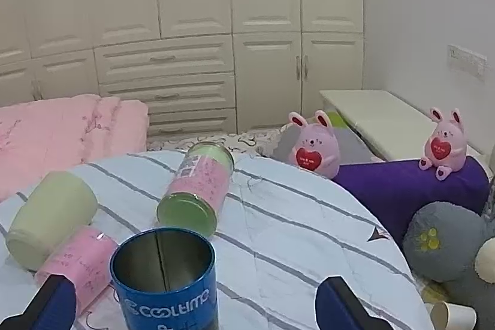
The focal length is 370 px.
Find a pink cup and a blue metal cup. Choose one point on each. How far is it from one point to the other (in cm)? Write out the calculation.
Pink cup: at (82, 260), depth ≈ 31.6 cm
Blue metal cup: at (162, 270), depth ≈ 25.7 cm
Offset across the image ≈ 7.8 cm
Depth offset = 31.6 − 25.7 = 5.9 cm
Total distance = √(offset across the image² + depth offset²) = √(7.8² + 5.9²) = 9.8 cm
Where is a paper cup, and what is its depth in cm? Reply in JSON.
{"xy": [452, 319], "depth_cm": 54.9}
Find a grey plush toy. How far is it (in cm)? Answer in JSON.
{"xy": [485, 260], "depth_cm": 55.3}
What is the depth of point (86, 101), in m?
1.573
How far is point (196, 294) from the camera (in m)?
0.209
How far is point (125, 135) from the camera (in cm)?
138.3
